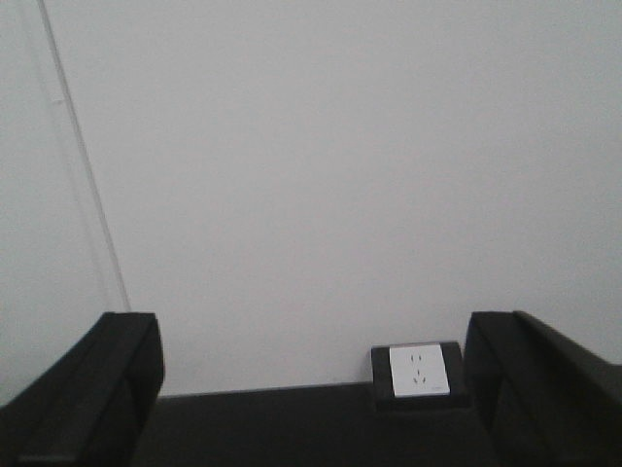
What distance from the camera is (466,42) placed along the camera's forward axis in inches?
28.45

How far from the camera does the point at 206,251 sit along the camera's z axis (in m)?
0.85

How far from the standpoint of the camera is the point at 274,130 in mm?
786

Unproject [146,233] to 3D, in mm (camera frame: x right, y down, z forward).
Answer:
(-293, 24, 856)

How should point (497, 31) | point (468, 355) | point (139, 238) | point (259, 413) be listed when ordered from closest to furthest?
point (468, 355) < point (497, 31) < point (259, 413) < point (139, 238)

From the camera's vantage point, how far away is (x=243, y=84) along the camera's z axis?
77.4 cm

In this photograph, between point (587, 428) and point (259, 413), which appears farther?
point (259, 413)

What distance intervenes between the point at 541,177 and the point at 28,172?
2.833 ft

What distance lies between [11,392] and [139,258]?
41.7cm

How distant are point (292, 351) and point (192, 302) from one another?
20.3 centimetres

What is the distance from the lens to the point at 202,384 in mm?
924

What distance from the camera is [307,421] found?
74.5 cm

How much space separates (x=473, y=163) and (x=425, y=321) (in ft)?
0.93

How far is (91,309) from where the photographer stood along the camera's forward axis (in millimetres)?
907

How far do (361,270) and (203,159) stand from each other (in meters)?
0.33

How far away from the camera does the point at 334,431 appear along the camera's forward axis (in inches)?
28.14

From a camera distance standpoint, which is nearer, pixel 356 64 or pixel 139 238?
pixel 356 64

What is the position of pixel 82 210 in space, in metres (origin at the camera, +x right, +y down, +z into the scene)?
(-0.407, -0.016, 0.858)

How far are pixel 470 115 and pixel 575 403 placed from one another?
0.72 m

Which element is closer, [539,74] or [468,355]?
[468,355]

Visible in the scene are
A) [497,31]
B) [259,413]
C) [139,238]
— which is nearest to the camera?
[497,31]

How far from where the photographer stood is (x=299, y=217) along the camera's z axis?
2.679 ft

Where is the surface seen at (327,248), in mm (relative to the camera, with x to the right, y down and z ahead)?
(27, 50, 825)
